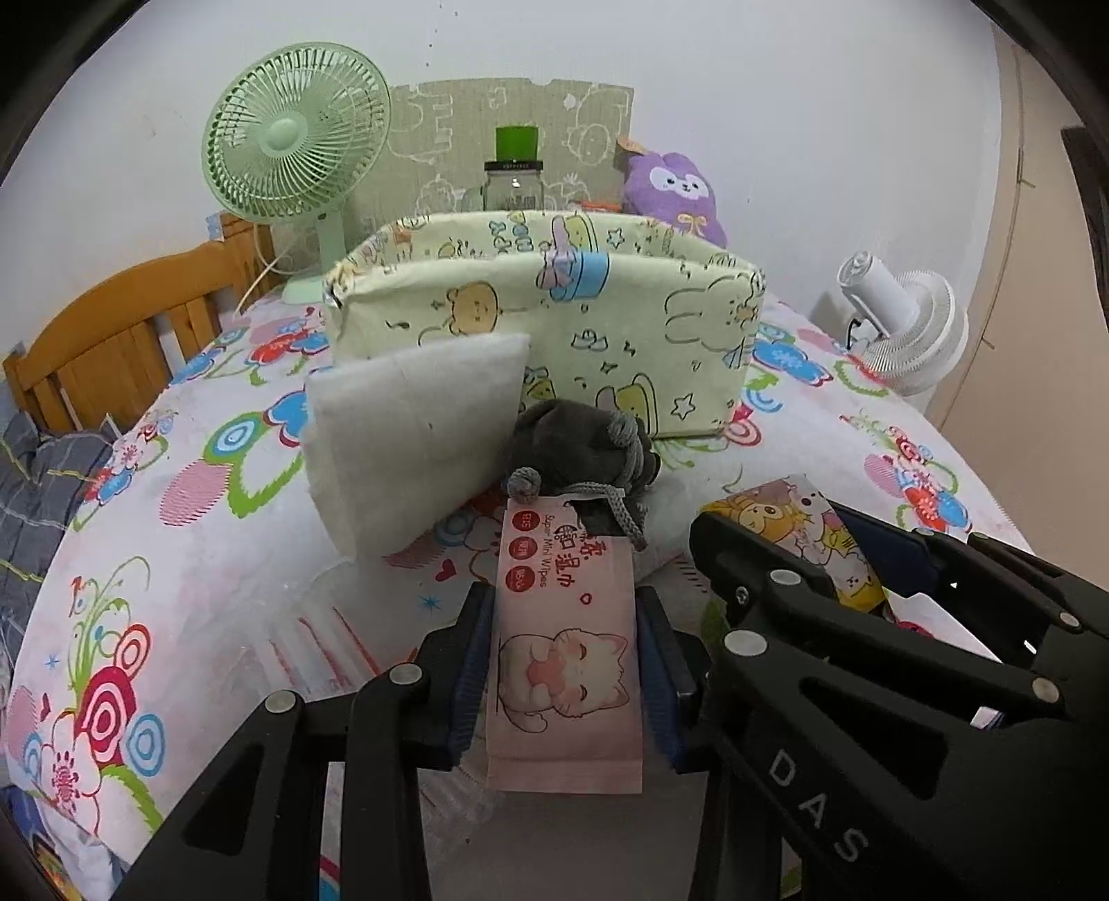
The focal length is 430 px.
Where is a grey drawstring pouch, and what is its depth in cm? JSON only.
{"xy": [583, 451], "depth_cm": 14.8}
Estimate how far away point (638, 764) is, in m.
0.09
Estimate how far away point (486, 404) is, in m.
0.15
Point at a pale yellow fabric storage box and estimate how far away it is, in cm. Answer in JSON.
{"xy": [555, 326], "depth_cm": 16.7}
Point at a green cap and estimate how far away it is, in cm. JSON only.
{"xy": [518, 143], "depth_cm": 37.9}
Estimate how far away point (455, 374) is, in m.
0.14
